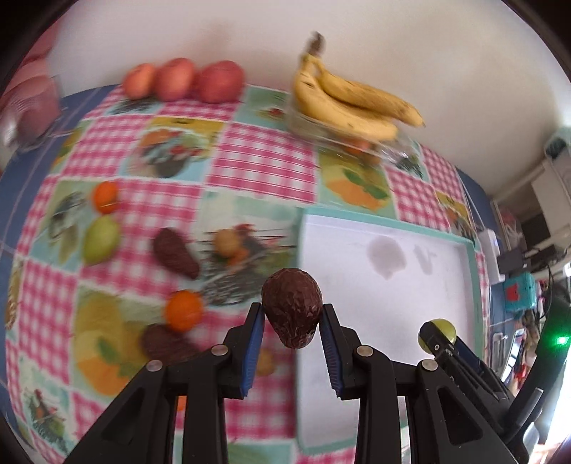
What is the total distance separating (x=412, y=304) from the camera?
0.746 ft

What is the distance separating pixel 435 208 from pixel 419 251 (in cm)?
11.2

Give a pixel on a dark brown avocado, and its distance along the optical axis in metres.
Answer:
(292, 307), 0.108 metres

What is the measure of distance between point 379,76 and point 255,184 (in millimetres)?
308

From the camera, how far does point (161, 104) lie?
0.811 ft

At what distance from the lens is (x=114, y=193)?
16.4cm

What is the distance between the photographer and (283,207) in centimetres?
22.8

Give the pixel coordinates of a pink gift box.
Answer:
(29, 107)

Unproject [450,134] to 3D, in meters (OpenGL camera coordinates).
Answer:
(0.360, 0.262, -0.337)

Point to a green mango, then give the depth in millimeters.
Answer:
(101,238), 142 millimeters

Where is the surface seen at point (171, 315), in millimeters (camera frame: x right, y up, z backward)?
(-88, -48, -143)

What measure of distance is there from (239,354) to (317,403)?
14.5 cm

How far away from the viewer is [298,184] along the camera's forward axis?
0.24m

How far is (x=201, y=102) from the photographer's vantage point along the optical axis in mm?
267

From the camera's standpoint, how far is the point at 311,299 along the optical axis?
0.11m

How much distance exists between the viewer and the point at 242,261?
20.3 cm

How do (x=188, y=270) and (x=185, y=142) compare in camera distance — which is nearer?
(x=188, y=270)

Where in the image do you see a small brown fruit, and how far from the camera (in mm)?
(228, 241), 184 mm

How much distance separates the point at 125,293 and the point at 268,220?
0.16 metres

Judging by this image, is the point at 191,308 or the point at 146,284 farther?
the point at 146,284

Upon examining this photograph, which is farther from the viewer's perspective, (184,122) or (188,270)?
(184,122)
